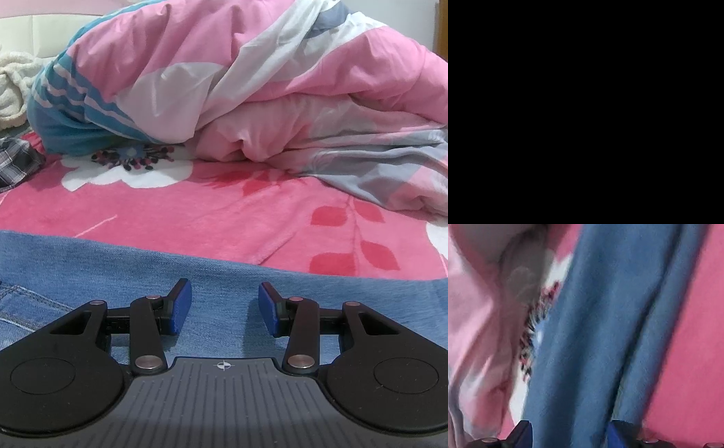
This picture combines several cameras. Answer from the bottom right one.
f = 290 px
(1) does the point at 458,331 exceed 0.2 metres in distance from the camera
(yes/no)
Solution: yes
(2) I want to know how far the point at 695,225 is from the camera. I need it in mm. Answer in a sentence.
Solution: The point at 695,225 sits 150 millimetres from the camera.
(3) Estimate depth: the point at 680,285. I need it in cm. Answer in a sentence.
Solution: The point at 680,285 lies at roughly 15.3 centimetres from the camera.
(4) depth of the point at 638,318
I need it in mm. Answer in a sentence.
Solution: The range from the camera to the point at 638,318 is 166 millimetres.
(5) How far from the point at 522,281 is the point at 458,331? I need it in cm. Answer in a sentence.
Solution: Measured point to point, the point at 458,331 and the point at 522,281 are 10.9 centimetres apart.
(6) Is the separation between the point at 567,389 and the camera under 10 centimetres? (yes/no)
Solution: no
